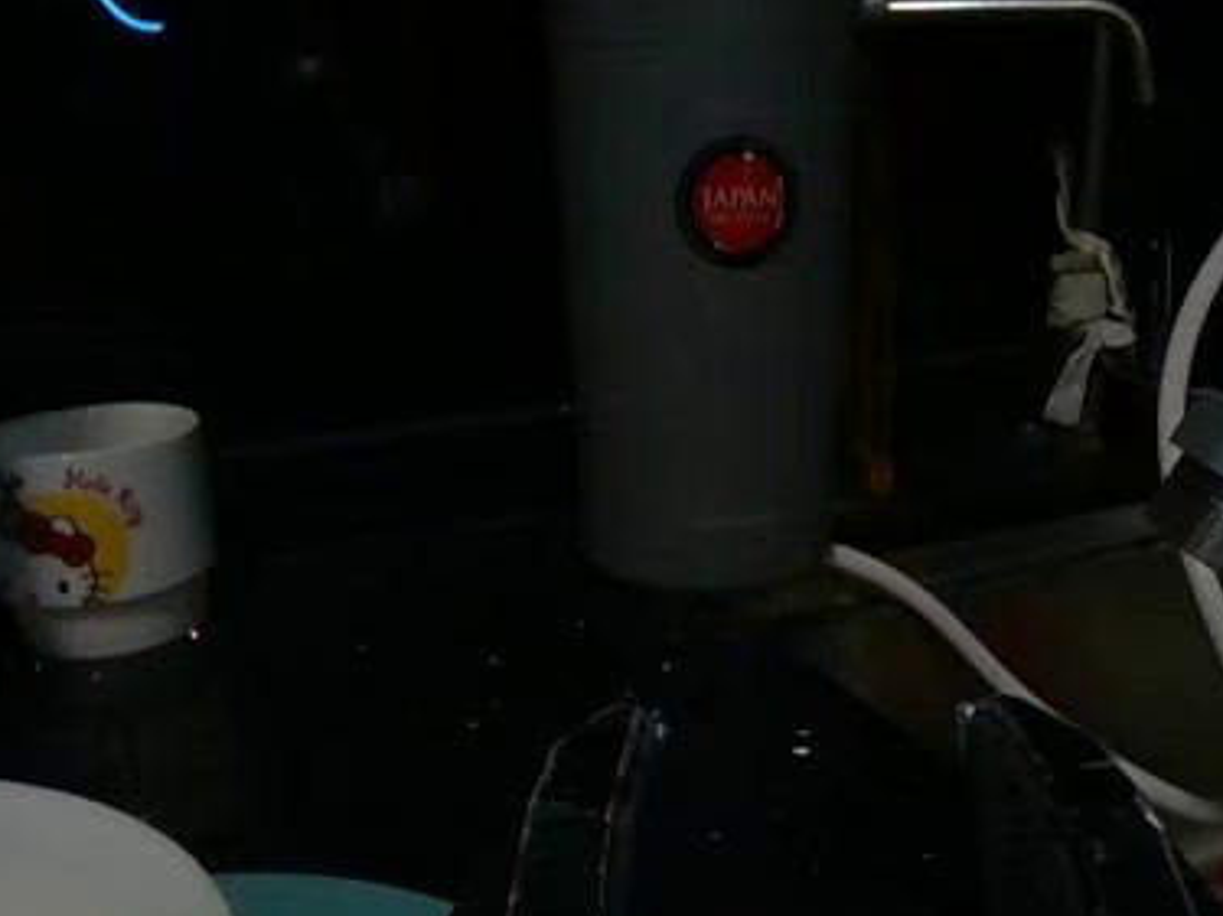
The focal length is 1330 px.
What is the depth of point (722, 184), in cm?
50.5
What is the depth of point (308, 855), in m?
0.375
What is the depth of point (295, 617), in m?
0.537
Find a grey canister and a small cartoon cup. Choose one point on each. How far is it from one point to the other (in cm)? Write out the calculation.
Grey canister: pixel (702, 76), depth ≈ 49.4 cm
Small cartoon cup: pixel (79, 506), depth ≈ 47.7 cm
Gap across the image ≈ 27.5 cm
Depth gap = 49.4 − 47.7 = 1.7 cm
Total distance = √(gap across the image² + depth gap²) = √(27.5² + 1.7²) = 27.6 cm
